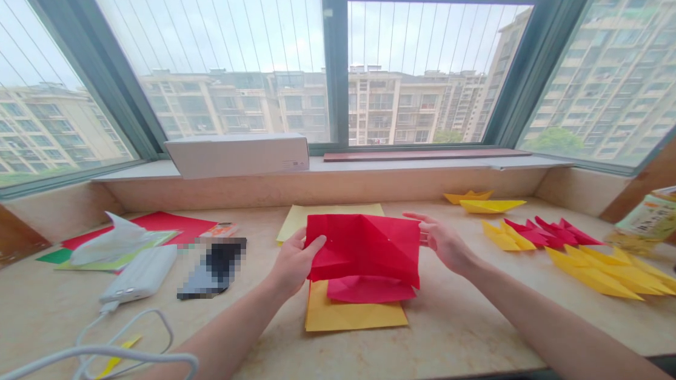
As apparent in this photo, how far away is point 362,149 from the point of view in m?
0.844

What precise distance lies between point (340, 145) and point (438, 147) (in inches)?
17.39

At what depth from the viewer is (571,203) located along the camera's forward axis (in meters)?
0.610

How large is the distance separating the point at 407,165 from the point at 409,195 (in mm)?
144

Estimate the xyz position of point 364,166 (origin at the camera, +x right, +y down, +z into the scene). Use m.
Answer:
(0.095, -0.110, 0.670)

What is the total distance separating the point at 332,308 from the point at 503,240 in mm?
421

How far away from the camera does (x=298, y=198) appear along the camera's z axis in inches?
26.79

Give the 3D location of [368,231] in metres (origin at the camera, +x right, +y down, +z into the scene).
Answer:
(0.057, 0.102, 0.349)

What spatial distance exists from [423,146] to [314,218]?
0.755 m

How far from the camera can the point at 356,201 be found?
2.266 ft

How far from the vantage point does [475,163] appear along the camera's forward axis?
0.660m

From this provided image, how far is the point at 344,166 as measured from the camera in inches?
26.14

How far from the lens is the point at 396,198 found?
694 millimetres

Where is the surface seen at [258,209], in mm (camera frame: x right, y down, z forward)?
(-281, 94, 691)

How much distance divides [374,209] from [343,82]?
603mm

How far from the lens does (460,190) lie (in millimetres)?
696

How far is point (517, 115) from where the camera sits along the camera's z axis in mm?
794

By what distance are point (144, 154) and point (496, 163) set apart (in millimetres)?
1316
